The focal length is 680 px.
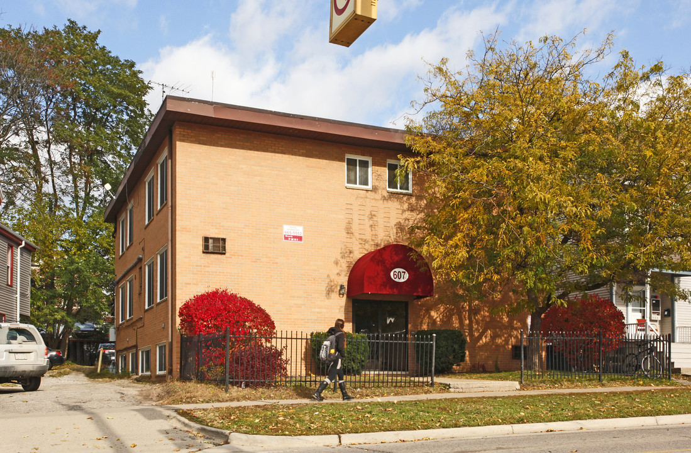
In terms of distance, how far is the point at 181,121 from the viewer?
61.3ft

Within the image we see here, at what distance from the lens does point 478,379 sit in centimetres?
1769

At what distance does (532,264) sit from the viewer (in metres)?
17.7

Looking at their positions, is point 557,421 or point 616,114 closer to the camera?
point 557,421

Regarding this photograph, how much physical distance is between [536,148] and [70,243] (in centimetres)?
3360

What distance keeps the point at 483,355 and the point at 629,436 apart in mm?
11320

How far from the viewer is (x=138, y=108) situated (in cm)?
4597

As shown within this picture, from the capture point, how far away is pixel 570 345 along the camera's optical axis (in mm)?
20516

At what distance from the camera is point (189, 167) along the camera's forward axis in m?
18.6

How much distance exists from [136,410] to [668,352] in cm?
1454

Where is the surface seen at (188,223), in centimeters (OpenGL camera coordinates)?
(-425, 9, -1838)

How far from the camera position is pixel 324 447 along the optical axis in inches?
368

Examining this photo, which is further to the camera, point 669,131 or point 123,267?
point 123,267

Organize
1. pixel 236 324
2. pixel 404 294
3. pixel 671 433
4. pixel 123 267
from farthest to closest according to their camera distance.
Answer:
pixel 123 267 > pixel 404 294 > pixel 236 324 > pixel 671 433

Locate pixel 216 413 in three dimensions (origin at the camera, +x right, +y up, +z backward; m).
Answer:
(-2.15, -3.13, -11.30)

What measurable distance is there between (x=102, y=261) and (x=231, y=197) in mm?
25715

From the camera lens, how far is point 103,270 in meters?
41.8

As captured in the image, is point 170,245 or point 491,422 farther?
point 170,245

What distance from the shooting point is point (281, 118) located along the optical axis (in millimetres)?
19250

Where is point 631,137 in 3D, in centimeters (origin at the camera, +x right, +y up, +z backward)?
(764, 238, -1806)

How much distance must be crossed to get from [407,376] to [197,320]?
6.12m

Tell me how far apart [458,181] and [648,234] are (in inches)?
195

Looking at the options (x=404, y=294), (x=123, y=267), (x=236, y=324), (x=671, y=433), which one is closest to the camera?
(x=671, y=433)
